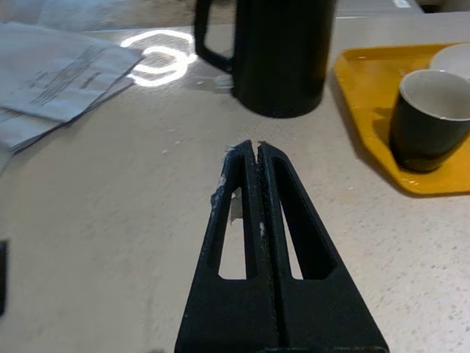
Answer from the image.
> how big is the mug near (442, 104) lengthwise
Tell me briefly.
120 millimeters, roughly.
